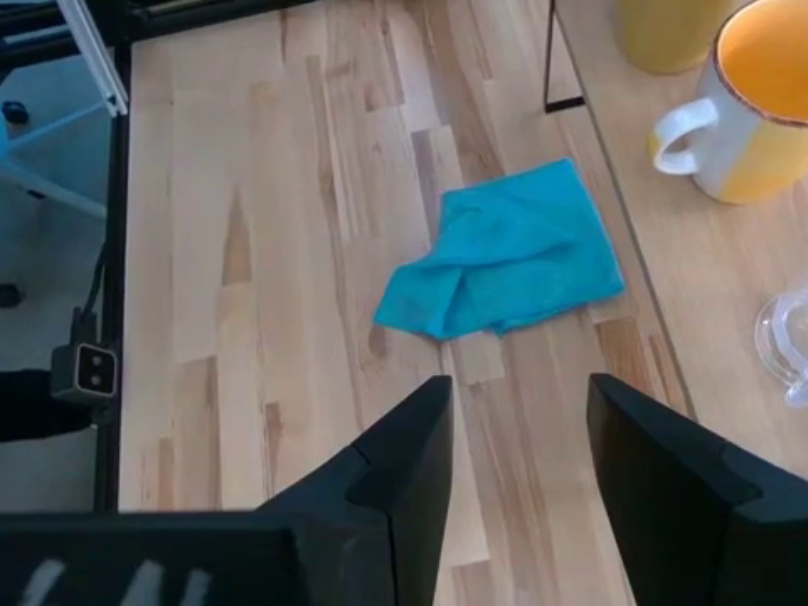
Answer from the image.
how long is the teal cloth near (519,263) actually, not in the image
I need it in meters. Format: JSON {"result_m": 0.215}
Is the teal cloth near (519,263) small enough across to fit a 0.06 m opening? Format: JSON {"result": false}
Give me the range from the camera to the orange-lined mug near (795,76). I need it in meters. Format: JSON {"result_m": 0.311}
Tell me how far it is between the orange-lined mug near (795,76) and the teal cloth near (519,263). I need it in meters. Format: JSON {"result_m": 0.264}
